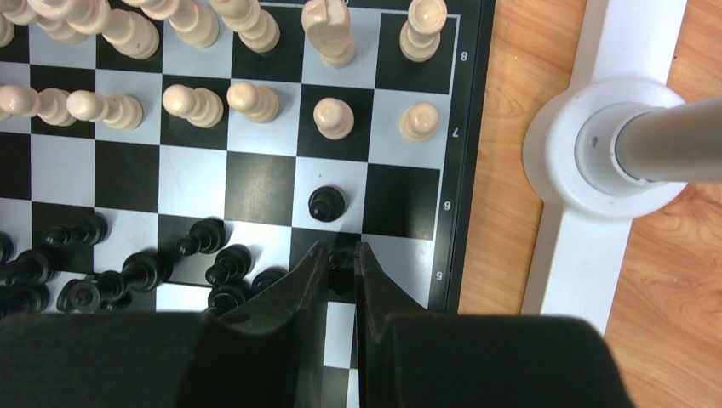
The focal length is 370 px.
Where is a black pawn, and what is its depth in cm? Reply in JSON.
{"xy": [327, 204], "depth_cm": 15.7}
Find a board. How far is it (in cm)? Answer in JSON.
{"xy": [166, 174], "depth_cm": 16.7}
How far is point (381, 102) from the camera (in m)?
0.157
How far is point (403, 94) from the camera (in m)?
0.156
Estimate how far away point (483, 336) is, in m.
0.032
